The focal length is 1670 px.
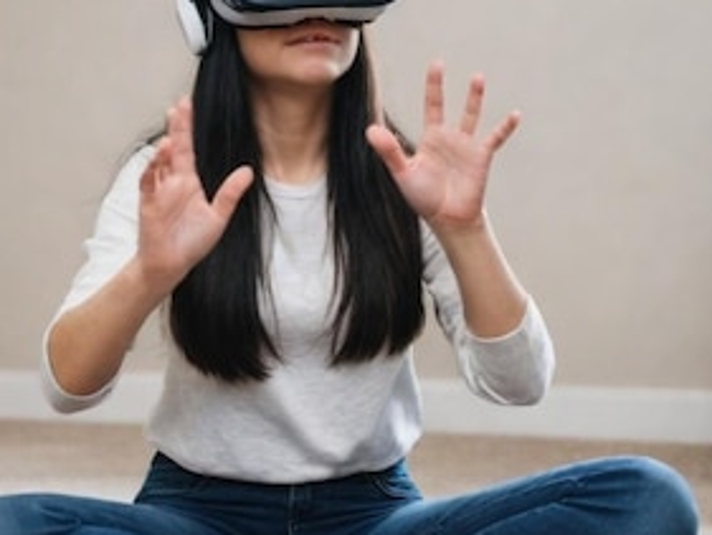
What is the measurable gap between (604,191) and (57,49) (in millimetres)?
1147

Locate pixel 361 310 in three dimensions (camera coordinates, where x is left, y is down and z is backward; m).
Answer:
(0.00, 0.04, -1.54)

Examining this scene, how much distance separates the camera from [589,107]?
3.21 meters

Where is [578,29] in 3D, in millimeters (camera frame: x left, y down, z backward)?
(-425, -455, -3205)

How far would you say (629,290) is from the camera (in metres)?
3.21

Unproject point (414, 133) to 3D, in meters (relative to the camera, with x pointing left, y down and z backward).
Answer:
(-0.11, -0.26, -3.27)

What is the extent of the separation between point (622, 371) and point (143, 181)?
199cm

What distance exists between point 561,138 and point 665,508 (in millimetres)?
1779

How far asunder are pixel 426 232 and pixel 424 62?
5.49ft

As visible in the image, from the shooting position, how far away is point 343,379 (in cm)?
159

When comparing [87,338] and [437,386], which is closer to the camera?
[87,338]

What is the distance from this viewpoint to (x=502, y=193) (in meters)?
3.25

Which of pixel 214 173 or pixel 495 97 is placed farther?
pixel 495 97

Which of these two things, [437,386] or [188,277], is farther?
[437,386]

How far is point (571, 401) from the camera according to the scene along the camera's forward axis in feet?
10.5

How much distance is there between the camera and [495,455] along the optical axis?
117 inches

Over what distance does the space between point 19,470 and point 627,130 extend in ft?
4.28

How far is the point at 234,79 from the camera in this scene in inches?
62.1

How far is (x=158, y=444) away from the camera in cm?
166

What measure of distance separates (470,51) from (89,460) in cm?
108

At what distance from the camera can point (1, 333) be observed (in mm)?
3447
